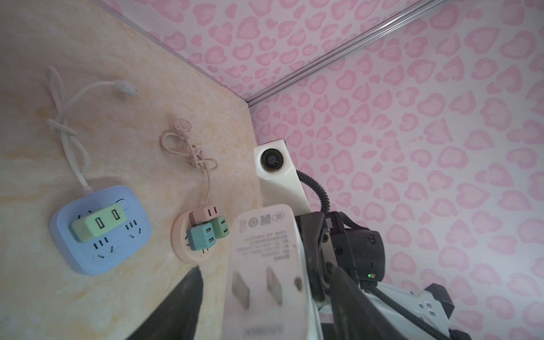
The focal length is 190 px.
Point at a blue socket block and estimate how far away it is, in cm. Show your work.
Location: (201, 235)
Endpoints: (189, 240), (214, 233)
Apparent span = √((214 − 189)² + (240 − 233)²) = 26 px
Actual span ≈ 5.0 cm
Distance from the camera = focal length × actual span ÷ apparent span = 190 × 5.0 ÷ 26 = 36.5 cm
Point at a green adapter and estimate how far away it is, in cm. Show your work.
Location: (89, 227)
Endpoints: (94, 212), (104, 233)
Apparent span = √((104 − 94)² + (233 − 212)²) = 23 px
Actual span ≈ 2.6 cm
Distance from the camera = focal length × actual span ÷ apparent span = 190 × 2.6 ÷ 23 = 21.5 cm
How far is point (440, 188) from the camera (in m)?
0.61
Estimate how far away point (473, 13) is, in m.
0.58
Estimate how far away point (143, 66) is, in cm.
42.5
